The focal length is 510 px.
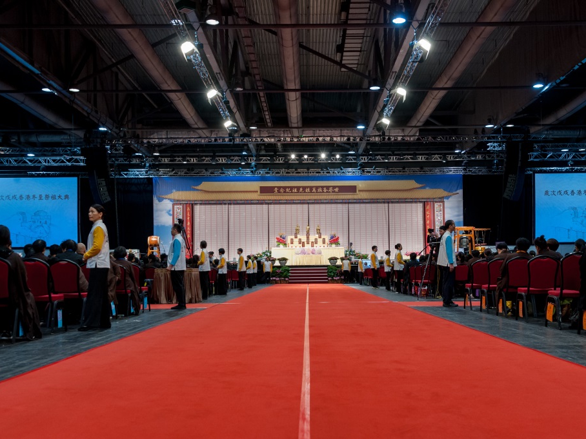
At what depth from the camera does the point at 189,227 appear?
25.2 meters

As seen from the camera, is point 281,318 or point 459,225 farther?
point 459,225

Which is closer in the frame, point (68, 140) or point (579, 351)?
point (579, 351)

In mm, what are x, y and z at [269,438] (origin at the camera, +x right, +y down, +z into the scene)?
(-85, 798, 1861)

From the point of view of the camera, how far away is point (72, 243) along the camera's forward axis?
7.38 meters

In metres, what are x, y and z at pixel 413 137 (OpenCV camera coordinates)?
(4.07, -2.77, 17.14)

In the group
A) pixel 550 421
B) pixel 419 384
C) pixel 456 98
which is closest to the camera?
pixel 550 421

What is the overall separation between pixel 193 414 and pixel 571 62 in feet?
34.3

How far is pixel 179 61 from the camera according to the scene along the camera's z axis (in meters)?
13.6

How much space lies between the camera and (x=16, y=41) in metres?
9.54

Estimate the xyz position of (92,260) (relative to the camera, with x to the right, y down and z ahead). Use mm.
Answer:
(-2258, 459, 5827)

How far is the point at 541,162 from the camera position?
20306 millimetres

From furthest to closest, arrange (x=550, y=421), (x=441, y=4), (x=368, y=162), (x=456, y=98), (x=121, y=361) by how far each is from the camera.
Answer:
(x=368, y=162) → (x=456, y=98) → (x=441, y=4) → (x=121, y=361) → (x=550, y=421)

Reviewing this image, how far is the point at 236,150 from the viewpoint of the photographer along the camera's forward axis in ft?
70.8

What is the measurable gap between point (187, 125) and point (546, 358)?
1656 centimetres

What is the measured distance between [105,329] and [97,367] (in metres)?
2.59

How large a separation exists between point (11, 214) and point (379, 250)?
1587cm

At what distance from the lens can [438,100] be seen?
13.6 m

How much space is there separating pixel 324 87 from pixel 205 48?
24.3 feet

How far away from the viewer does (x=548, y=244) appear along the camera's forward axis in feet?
22.0

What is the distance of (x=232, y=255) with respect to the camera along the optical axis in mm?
25563

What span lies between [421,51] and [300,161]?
11609 mm

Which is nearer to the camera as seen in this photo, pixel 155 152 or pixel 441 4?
pixel 441 4
